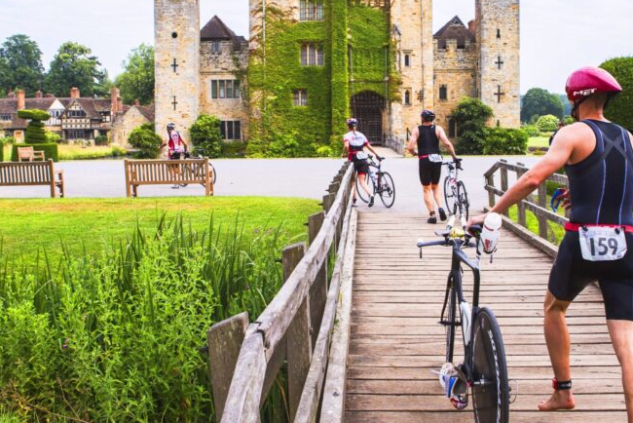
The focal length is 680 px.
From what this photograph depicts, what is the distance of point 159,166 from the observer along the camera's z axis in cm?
1561

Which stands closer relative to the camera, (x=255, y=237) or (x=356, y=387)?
(x=356, y=387)

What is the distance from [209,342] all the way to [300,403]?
2.85 ft

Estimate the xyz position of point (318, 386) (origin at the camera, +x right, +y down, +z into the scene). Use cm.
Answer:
(1, 88, 352)

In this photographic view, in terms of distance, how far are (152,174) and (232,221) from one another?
17.1 feet

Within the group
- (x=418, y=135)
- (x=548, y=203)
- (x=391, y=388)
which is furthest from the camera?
(x=548, y=203)

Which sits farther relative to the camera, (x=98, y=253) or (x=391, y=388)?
(x=98, y=253)

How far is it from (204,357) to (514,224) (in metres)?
6.50

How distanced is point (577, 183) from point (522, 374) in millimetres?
1878

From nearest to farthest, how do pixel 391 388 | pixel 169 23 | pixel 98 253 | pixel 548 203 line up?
1. pixel 391 388
2. pixel 98 253
3. pixel 548 203
4. pixel 169 23

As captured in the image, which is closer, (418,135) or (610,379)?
(610,379)

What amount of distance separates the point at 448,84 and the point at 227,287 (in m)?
37.9

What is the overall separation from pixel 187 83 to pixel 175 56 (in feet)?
5.78

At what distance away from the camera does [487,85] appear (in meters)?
39.7

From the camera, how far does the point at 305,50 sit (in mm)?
39280

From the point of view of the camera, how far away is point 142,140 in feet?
126

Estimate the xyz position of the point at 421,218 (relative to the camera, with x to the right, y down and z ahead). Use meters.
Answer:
(1.70, 0.11, 11.08)

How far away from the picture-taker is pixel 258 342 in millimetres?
2098

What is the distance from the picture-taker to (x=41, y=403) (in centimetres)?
493

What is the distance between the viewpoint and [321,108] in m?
38.9

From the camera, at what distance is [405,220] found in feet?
36.3

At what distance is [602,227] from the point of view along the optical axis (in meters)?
3.12

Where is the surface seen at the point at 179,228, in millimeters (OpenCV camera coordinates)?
(-1355, 164, 6784)
